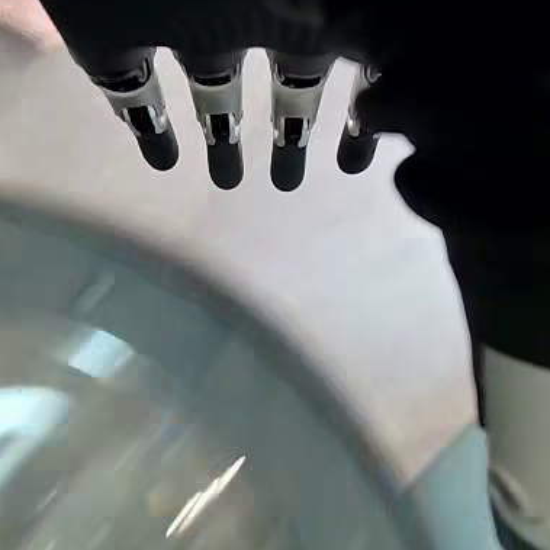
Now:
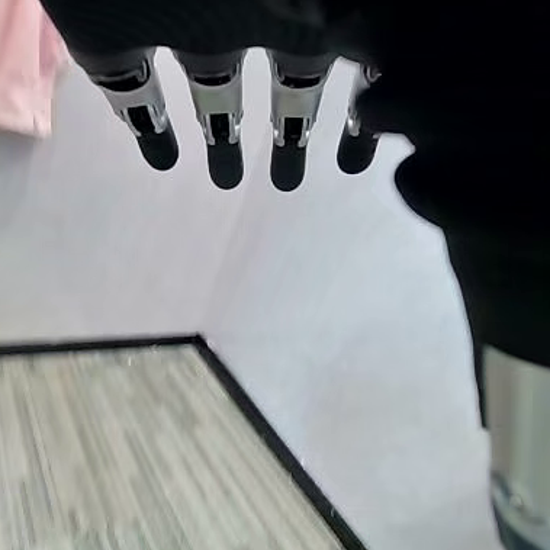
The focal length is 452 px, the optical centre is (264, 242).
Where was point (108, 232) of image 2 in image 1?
[75, 148]
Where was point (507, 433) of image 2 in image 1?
on the gripper
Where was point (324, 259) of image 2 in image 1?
[270, 222]
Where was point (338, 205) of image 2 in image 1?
hidden
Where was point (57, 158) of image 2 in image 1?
[49, 61]
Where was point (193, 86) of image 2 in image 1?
on the gripper
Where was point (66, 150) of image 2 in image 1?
[59, 56]
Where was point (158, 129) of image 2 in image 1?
on the gripper
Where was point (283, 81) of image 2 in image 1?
on the gripper
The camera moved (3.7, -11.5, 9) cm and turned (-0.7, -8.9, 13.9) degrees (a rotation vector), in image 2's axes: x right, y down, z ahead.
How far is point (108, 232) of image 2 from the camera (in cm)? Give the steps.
In image 1: (75, 148)
Lens distortion: small
Corrected for the turn = (75, 148) rotated by (0.7, 8.9, -13.9) degrees = (136, 185)
Disparity in y = 185 - 232 = -47 px
Pixels from centre = 185 - 242 = -57 px
Depth = (focal length × move down - pixels from centre × move ahead) / disparity = (452 × (-11.5) - (-57) × 9) / (-47) = (-5198 - (-513)) / (-47) = -4685 / (-47) = 99.7 cm
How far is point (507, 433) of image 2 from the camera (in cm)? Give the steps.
In image 1: it moves with the camera, so can't triangulate
Depth by eye ≈ 7.7 cm
